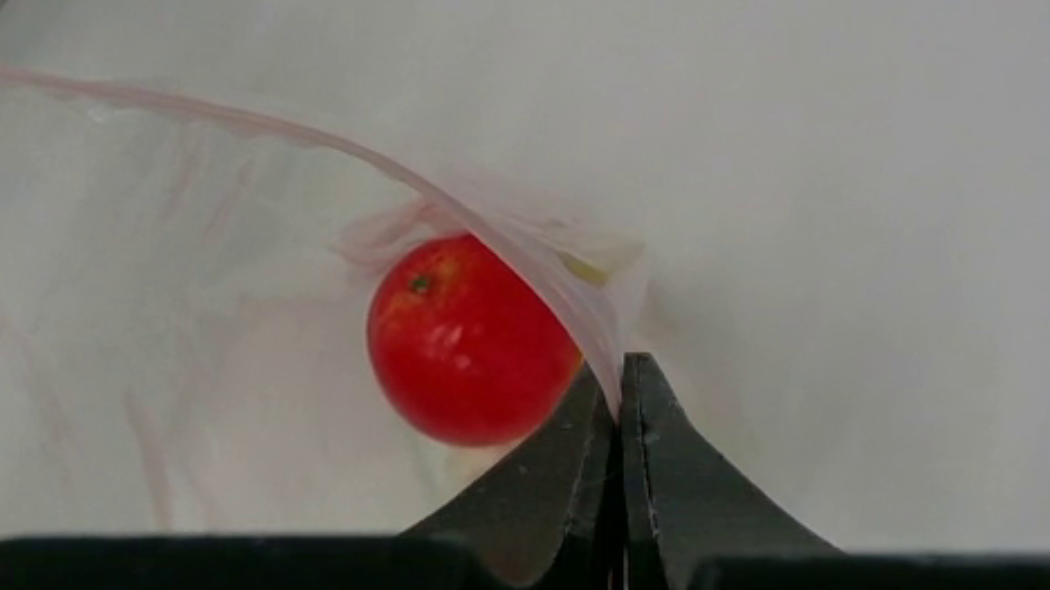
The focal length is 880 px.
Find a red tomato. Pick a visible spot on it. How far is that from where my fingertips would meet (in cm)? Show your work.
Where the fingertips would meet: at (619, 371), depth ~ 14.9 cm
Red tomato: at (474, 357), depth ~ 30.7 cm
Ahead = object depth - fingertip depth = 30.7 - 14.9 = 15.8 cm
Right of the fingertips ~ -5.4 cm
Down from the fingertips ~ 1.7 cm
Total distance = sqrt(ahead**2 + right**2 + down**2) = sqrt(15.8**2 + (-5.4)**2 + 1.7**2) = 16.8 cm
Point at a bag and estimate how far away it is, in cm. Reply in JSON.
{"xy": [155, 265], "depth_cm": 43.2}
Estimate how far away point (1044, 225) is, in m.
0.464
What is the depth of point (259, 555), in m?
0.034
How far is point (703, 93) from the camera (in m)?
0.477
